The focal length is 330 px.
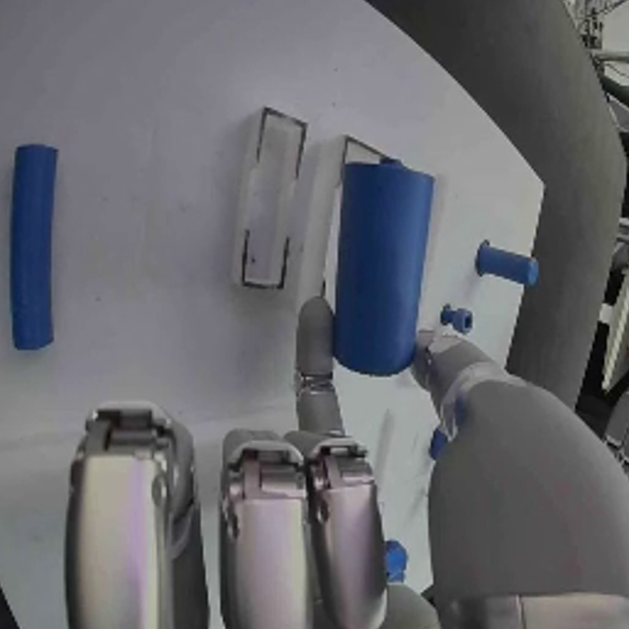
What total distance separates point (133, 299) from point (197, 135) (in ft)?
0.178

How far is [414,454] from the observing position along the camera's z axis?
220 mm

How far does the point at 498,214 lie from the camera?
0.224 metres

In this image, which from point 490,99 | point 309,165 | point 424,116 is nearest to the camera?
point 309,165

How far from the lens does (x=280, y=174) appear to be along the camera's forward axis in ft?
0.429

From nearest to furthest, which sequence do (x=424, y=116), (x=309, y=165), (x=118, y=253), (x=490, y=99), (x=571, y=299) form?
(x=118, y=253) → (x=309, y=165) → (x=424, y=116) → (x=490, y=99) → (x=571, y=299)

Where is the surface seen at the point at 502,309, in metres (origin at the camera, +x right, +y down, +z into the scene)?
(0.163, -0.008, 0.256)

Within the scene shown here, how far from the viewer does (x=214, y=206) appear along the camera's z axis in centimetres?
13.0

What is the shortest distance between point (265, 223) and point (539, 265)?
304 millimetres

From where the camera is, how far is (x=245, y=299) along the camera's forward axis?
5.68 inches

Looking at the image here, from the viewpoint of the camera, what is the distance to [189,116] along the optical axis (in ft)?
0.389

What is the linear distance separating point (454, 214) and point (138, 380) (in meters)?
0.186

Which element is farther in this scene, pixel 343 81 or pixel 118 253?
pixel 343 81

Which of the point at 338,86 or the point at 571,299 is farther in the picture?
the point at 571,299

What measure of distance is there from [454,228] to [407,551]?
22.7 cm

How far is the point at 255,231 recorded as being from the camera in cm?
13.0

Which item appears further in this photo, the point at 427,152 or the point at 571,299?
the point at 571,299

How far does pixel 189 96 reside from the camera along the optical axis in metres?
0.117

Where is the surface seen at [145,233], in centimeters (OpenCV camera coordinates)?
(-6.4, -2.6, 11.9)

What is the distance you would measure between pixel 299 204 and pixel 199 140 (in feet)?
0.148

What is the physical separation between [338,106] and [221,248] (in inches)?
2.96

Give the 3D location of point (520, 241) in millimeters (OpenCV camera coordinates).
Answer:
(175, -59, 250)

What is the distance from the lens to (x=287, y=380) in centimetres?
16.2
